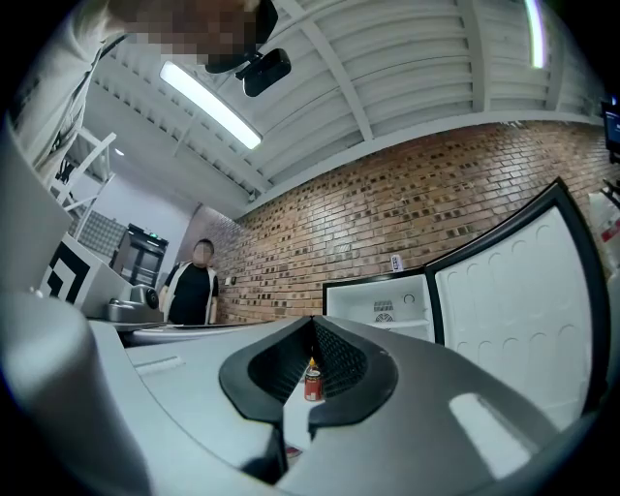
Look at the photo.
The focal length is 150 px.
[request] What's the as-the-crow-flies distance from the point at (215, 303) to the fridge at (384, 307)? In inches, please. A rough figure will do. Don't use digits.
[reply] Fifty-eight inches.
